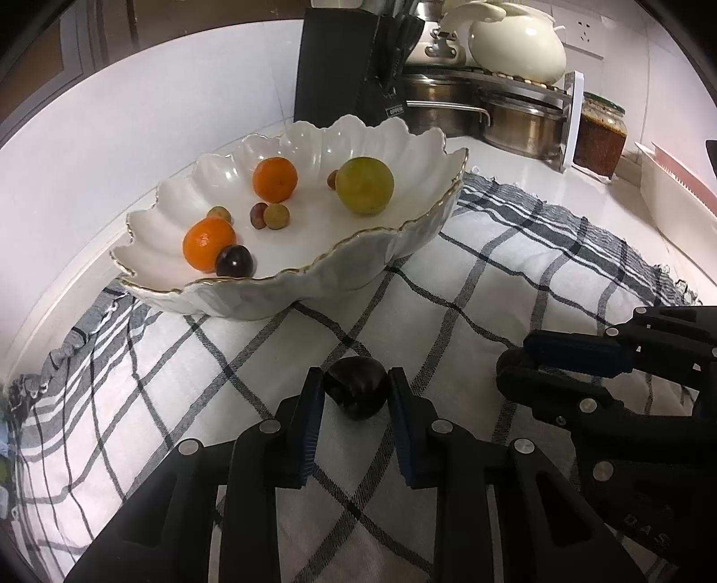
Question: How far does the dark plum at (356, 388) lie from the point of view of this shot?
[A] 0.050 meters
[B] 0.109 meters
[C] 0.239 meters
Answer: B

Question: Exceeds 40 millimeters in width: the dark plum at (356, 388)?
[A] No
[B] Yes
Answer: A

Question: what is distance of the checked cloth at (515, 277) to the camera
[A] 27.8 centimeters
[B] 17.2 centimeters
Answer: B

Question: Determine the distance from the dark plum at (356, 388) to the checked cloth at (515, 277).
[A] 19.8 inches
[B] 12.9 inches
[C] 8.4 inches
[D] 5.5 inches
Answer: D

